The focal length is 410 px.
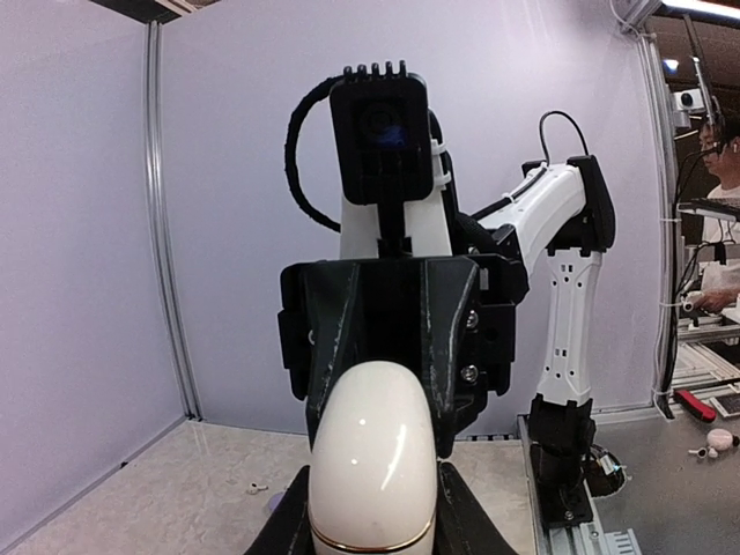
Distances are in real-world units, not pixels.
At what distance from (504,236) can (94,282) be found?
2.376ft

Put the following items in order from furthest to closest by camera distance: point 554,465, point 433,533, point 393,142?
point 554,465, point 393,142, point 433,533

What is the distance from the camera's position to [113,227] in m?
0.71

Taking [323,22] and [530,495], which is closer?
[530,495]

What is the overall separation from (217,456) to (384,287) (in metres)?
0.68

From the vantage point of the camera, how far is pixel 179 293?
857 millimetres

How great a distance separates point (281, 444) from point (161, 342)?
14.47 inches

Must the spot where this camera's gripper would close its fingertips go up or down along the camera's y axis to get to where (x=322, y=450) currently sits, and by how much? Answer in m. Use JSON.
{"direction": "up", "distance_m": 0.019}

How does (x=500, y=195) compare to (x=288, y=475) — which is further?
(x=500, y=195)

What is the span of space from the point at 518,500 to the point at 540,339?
1.003 ft

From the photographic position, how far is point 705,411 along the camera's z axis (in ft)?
1.77

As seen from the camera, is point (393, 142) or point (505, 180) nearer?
point (393, 142)

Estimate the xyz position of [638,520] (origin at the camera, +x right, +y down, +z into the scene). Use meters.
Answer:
(0.344, 0.312, 0.380)

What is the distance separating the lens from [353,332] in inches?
5.12

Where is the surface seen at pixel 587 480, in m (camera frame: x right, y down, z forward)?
(0.318, 0.296, 0.491)

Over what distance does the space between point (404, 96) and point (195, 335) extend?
0.86m

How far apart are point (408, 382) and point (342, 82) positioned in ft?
0.35

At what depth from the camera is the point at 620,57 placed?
1.857 feet

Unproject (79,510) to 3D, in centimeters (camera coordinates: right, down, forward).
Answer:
(-47.5, 37.7, 46.9)

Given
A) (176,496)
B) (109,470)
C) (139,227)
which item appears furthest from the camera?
(139,227)

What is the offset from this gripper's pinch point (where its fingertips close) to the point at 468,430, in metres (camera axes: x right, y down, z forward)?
(0.191, 0.248, 0.656)

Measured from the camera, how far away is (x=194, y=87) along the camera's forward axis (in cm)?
76.5

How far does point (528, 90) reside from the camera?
621 mm

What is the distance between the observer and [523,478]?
539mm

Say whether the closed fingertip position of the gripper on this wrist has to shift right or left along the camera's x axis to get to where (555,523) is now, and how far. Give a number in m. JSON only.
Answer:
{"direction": "right", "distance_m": 0.232}

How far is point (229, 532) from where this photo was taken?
469 millimetres

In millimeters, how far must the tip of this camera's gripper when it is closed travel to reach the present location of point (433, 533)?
33
